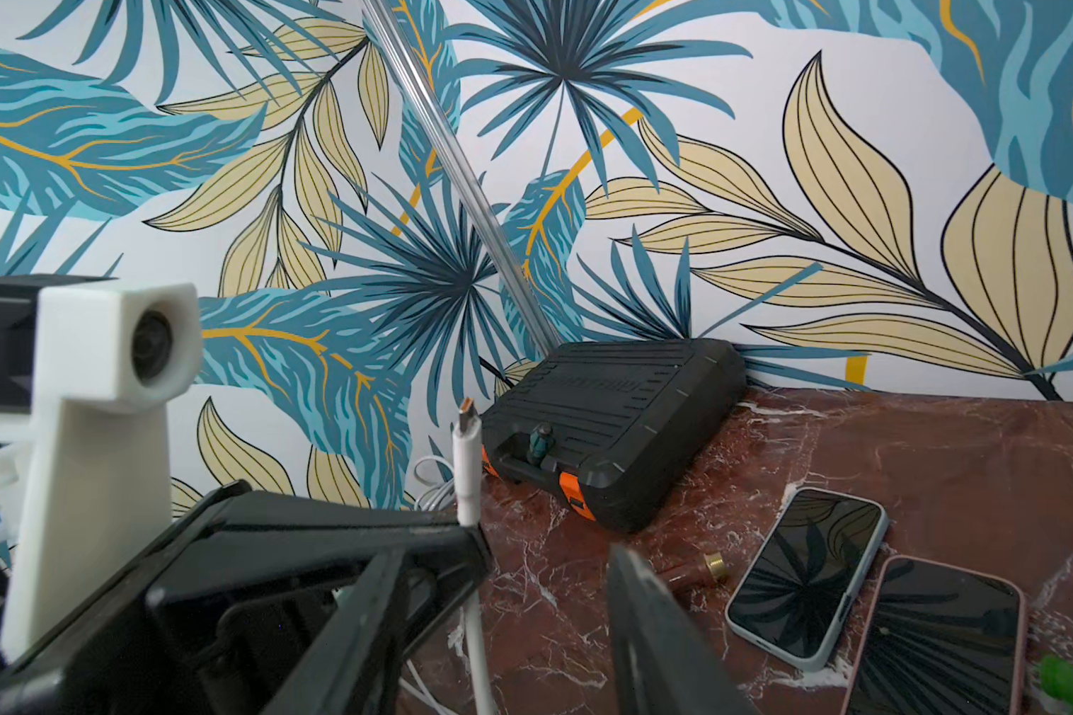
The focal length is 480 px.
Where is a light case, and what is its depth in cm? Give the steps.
Location: (806, 573)
Edges: (770, 652), (839, 493)
Span in the image = sqrt((839 - 770)^2 + (652 - 493)^2) = 173 px
Physical span ≈ 14.9 cm
Distance from the camera = focal length * physical span / span in the image = 480 * 14.9 / 173 = 41.3 cm
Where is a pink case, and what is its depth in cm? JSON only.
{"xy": [931, 654], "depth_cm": 30.4}
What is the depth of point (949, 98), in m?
0.39
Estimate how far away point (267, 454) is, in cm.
70.0
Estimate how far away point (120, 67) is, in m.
0.64
